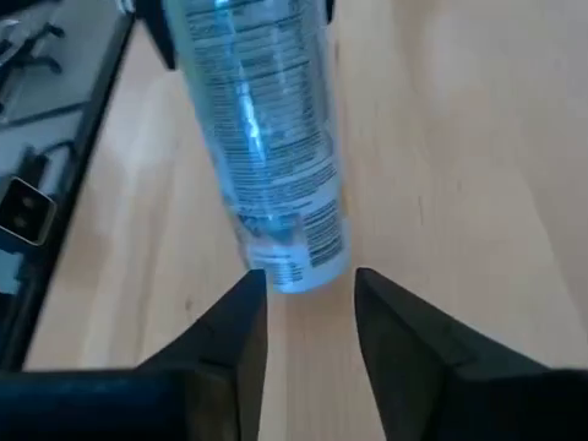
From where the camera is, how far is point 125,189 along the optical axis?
322mm

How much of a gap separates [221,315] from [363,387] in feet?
0.48

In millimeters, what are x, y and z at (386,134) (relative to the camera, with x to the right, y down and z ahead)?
(63, -59, 274)

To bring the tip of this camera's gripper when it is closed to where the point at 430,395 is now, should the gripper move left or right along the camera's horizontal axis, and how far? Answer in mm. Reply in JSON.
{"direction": "right", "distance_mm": 18}

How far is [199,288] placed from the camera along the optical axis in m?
0.25

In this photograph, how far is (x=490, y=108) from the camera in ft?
0.86

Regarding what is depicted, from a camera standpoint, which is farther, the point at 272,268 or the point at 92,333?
the point at 92,333

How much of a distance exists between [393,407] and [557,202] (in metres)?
0.19

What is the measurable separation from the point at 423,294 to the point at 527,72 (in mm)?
170

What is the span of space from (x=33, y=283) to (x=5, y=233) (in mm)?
43

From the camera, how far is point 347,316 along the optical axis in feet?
0.71

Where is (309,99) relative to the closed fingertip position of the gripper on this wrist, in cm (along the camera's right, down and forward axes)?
(0.1, -6.3, 3.6)

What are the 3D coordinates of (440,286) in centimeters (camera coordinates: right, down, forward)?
(7.7, 3.5, 21.2)

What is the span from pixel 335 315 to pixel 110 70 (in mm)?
375

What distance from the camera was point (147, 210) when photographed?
0.990 feet

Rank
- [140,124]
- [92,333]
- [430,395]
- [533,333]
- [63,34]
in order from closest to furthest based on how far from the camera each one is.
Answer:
[430,395], [533,333], [92,333], [140,124], [63,34]

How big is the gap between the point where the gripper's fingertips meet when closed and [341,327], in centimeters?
11.5

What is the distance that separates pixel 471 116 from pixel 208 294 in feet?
0.67

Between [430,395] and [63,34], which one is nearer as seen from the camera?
[430,395]

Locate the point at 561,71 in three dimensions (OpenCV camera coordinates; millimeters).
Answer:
(170, -95, 260)

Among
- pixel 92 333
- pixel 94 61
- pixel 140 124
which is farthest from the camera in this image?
pixel 94 61

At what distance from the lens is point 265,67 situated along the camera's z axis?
134 mm

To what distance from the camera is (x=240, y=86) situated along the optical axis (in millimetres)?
136

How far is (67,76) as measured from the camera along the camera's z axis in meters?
1.91

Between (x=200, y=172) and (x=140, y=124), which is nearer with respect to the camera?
(x=200, y=172)

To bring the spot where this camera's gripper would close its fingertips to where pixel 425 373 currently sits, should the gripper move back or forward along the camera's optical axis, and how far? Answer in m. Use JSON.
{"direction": "back", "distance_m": 0.042}

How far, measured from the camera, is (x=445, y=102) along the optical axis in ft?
0.90
